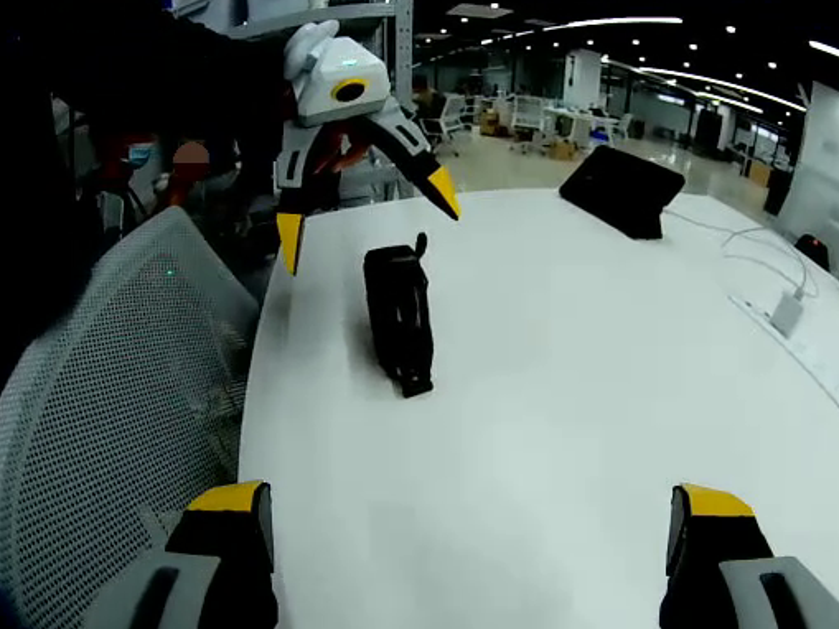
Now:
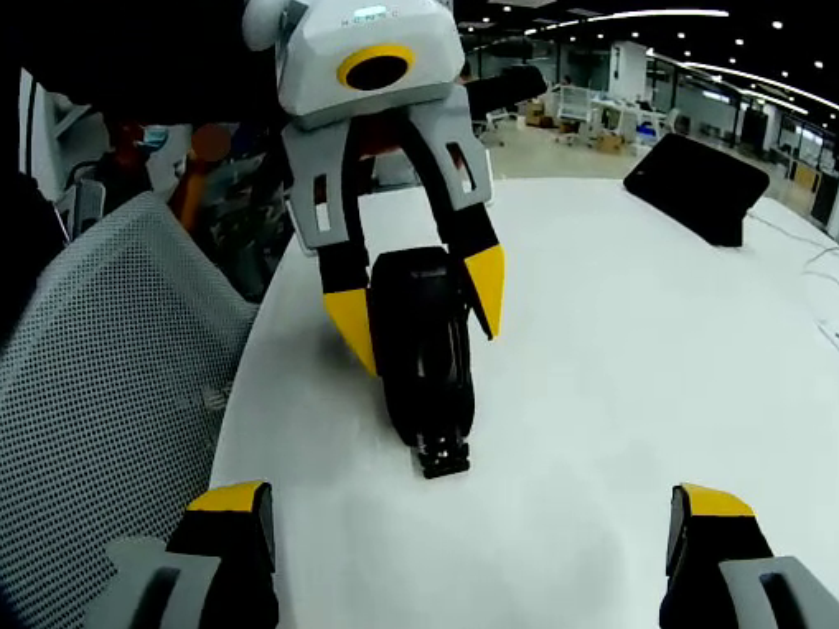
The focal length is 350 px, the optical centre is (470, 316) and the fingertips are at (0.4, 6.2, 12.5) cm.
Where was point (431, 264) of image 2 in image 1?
[404, 254]
